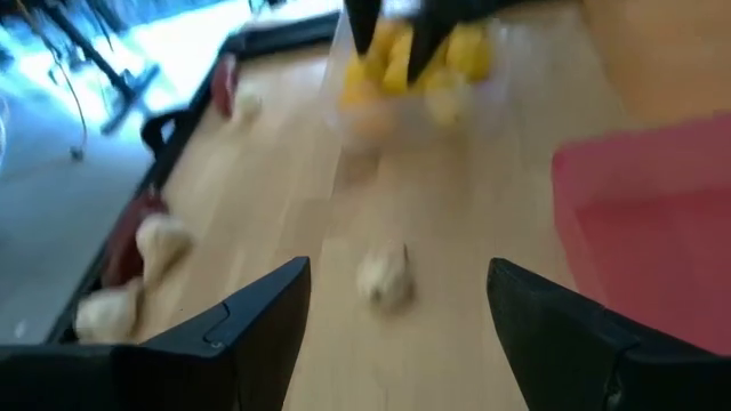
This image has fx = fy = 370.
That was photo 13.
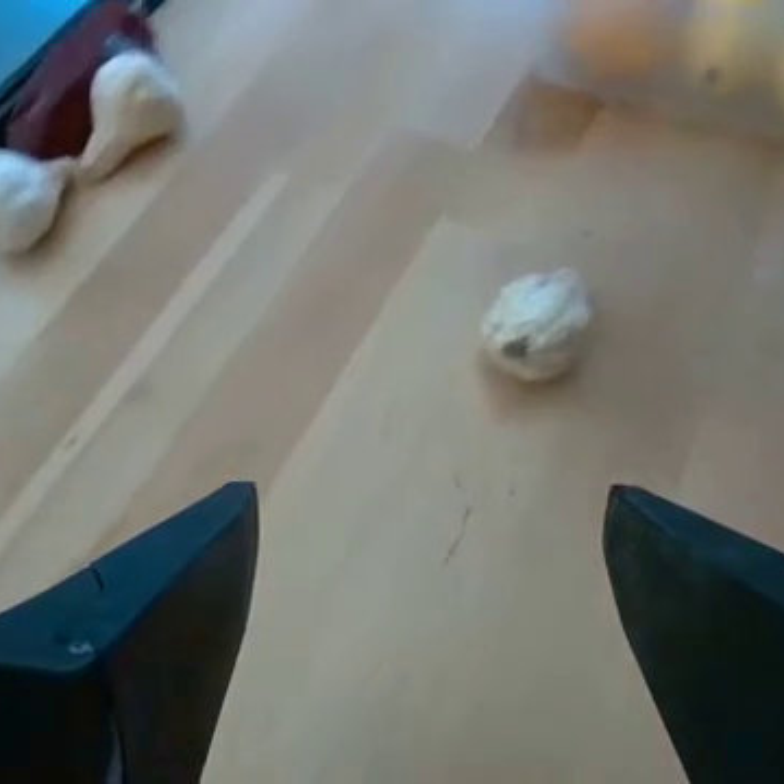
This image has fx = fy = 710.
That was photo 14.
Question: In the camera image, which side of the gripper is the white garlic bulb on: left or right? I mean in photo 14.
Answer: right

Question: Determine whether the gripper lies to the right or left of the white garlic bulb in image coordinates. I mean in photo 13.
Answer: right

